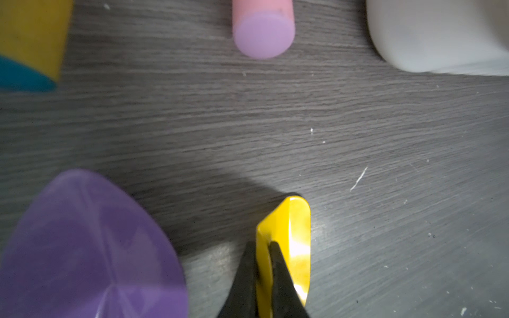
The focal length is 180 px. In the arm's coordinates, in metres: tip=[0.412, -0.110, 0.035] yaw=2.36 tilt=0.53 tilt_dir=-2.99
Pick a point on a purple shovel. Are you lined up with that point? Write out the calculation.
Purple shovel: at (91, 262)
Where the gripper would land: (252, 240)
Error right in the image ≈ -0.074 m
Error up in the image ≈ 0.008 m, after correcting for the viewing angle (in raw pixels, the point is below the landing spot)
Image right, in the arm's axes = (cos(yaw), sin(yaw)) = (cos(2.36), sin(2.36)) = (-0.710, 0.704)
Image up, in the arm's axes = (-sin(yaw), cos(yaw)) = (-0.704, -0.710)
Move = error right · image right + error up · image up = -0.074 · (-0.710, 0.704) + 0.008 · (-0.704, -0.710) = (0.047, -0.058) m
Goal = tip + move = (0.412, -0.110) + (0.047, -0.058) = (0.459, -0.168) m
Distance to move = √(0.047² + (-0.058)²) = 0.075 m
Lined up (within 0.02 m)? 0.075 ≥ 0.02, so no
